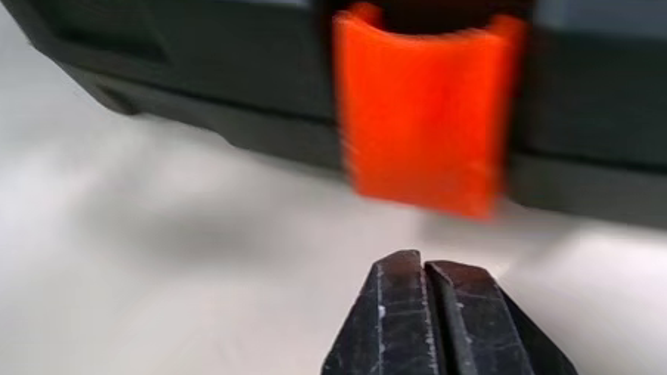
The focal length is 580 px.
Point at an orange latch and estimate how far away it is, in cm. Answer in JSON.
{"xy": [425, 101], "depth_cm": 9.9}
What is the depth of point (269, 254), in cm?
14.3
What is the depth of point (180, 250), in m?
0.149
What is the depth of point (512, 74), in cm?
9.8
